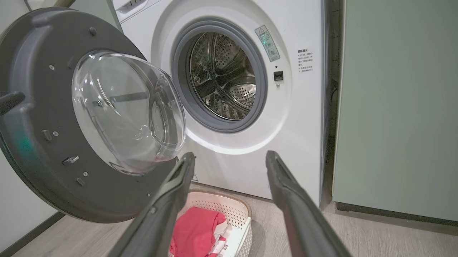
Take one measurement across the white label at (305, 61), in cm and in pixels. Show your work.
Real span ≈ 5.0 cm
Opposite edges: (305, 48), (306, 72)
Apparent span = sqrt((306 - 305)^2 + (72 - 48)^2) = 24 px
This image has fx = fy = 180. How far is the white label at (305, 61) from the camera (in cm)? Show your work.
Depth = focal length * real span / apparent span = 180 * 5.0 / 24 = 37.5 cm
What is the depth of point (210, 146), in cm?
68.0
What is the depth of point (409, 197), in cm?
43.3
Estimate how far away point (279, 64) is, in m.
0.42
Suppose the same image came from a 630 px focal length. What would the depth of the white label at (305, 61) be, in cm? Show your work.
Depth = focal length * real span / apparent span = 630 * 5.0 / 24 = 131.2 cm
